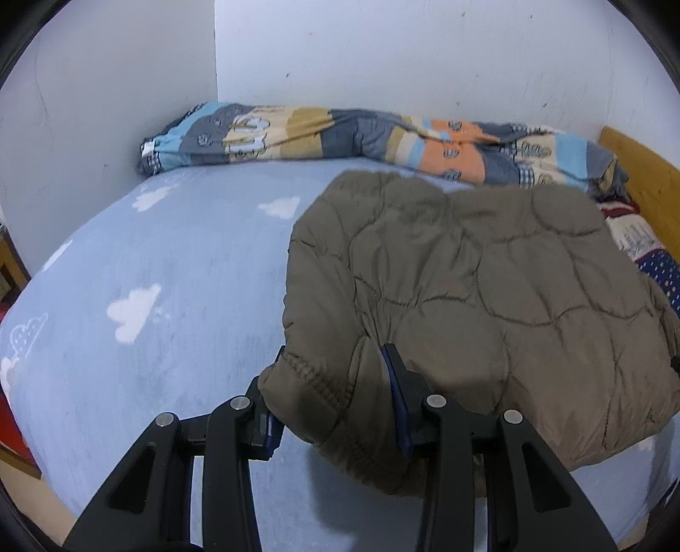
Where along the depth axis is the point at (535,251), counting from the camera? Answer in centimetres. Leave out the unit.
15.2

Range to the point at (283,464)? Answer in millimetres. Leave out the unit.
153

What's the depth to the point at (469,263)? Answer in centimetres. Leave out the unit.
15.9

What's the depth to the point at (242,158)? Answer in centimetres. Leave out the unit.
63.1

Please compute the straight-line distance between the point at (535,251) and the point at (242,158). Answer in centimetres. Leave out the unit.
71.1

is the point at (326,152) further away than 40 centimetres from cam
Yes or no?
Yes.

